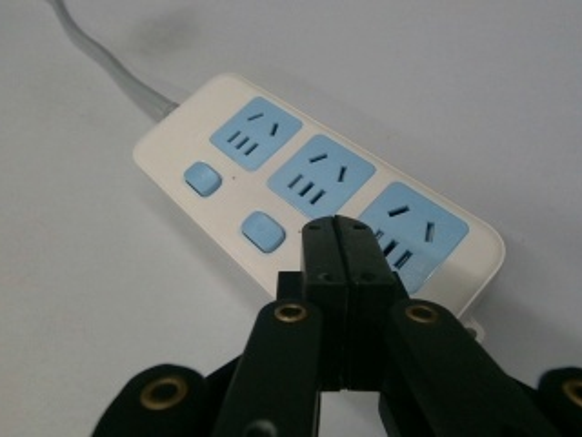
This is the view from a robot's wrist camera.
From where the picture was taken, pixel column 408, row 99 is about 20.9 centimetres away.
The strip @ column 208, row 137 is at a depth of 18.9 centimetres.
The range from the camera to the blue switch @ column 262, row 230 is 15.6 centimetres.
The range from the camera to pixel column 82, row 104 is 27.3 centimetres.
Pixel column 35, row 230 lies at roughly 22.7 centimetres from the camera.
The distance from the camera to pixel column 148, row 217 comes out to 21.0 centimetres.
Measured from the camera, pixel column 73, row 161 is 24.7 centimetres away.
